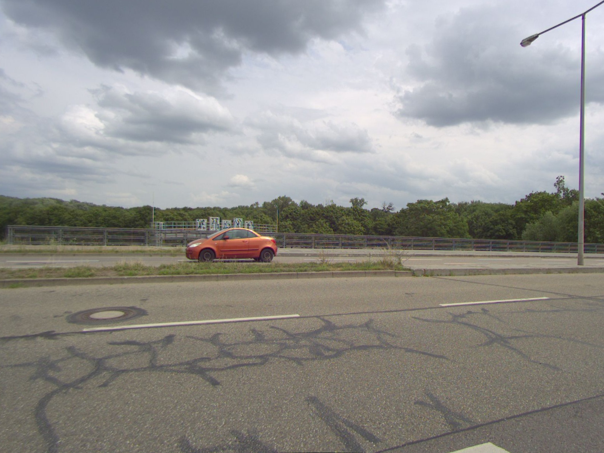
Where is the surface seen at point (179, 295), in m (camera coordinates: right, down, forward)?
(-2.31, 1.25, 7.14)

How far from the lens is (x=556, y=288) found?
29.2 ft

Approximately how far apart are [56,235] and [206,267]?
17333mm

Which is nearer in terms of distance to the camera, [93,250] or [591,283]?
[591,283]

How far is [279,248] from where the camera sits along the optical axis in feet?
54.1

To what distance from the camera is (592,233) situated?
46.5 meters

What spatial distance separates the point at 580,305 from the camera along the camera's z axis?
7178 millimetres

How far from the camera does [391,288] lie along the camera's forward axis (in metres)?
8.39

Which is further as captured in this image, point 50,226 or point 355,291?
point 50,226

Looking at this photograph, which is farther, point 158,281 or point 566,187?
point 566,187

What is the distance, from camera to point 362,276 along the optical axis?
32.8ft

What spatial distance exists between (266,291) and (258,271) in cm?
164

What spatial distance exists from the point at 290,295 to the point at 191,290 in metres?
2.03

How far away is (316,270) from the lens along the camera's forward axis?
9787 mm

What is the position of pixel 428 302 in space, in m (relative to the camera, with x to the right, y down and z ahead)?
(2.44, 1.42, 7.02)

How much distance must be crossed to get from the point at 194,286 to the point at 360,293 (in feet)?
11.5

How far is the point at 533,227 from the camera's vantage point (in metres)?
60.2

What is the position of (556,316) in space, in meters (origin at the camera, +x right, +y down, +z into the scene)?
(4.27, 1.46, 6.00)

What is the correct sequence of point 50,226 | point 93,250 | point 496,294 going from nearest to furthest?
point 496,294, point 93,250, point 50,226

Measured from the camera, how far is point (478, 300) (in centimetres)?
729

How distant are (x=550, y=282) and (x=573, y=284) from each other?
1.86ft

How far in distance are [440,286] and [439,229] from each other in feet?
244

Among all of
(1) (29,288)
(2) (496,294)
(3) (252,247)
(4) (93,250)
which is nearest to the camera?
(1) (29,288)
